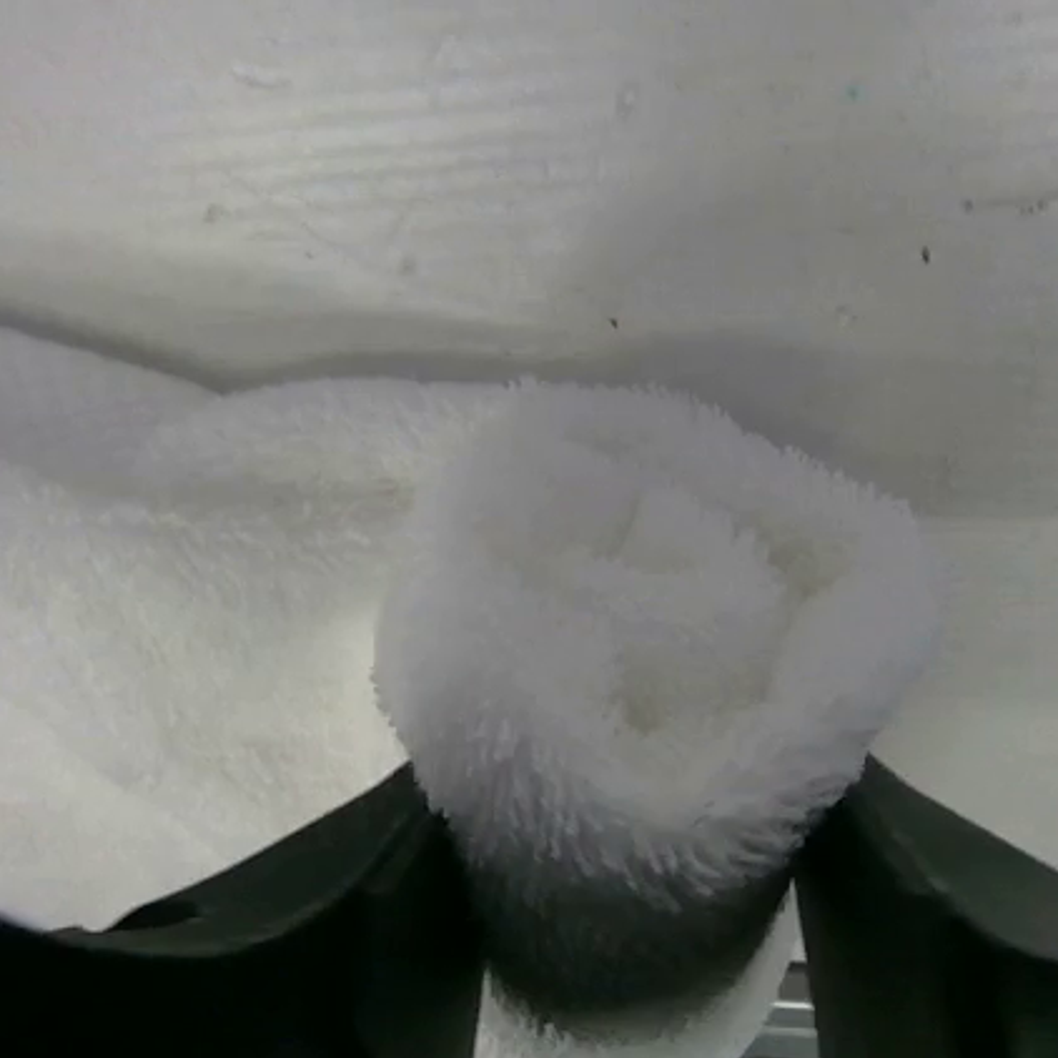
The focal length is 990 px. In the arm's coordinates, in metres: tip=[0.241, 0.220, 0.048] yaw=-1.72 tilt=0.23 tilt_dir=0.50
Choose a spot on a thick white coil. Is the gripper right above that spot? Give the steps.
Thick white coil: pixel (650, 660)
Spot straight below the gripper: (645, 731)
Gap right in the picture ≈ 0.003 m
Gap up in the picture ≈ 0.027 m
Picture right, in the arm's axes = (cos(yaw), sin(yaw)) = (cos(-1.72), sin(-1.72)) = (-0.149, -0.989)
Picture up, in the arm's axes = (-sin(yaw), cos(yaw)) = (0.989, -0.149)
Move = gap right × picture right + gap up × picture up = 0.003 × (-0.149, -0.989) + 0.027 × (0.989, -0.149) = (0.026, -0.007) m
Target = tip + move = (0.241, 0.220) + (0.026, -0.007) = (0.267, 0.213) m
Length of the move = √(0.026² + (-0.007)²) = 0.027 m
Lined up (within 0.02 m)? 0.027 ≥ 0.02, so no
